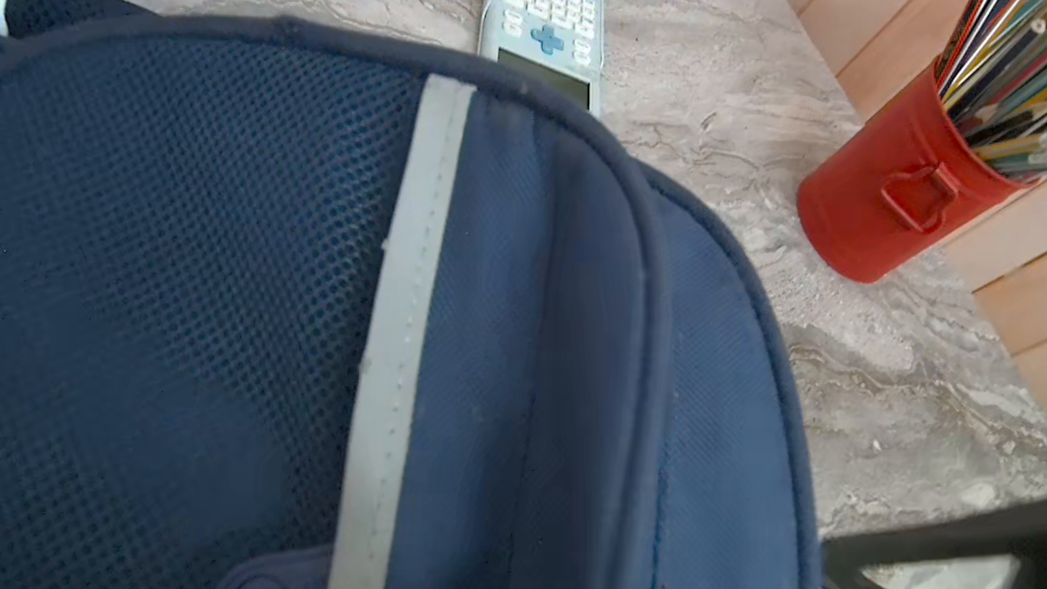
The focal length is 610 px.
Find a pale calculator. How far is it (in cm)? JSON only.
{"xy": [542, 26], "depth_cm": 38.4}
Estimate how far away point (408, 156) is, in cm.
11.7
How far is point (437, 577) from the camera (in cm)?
9.9
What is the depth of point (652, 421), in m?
0.09
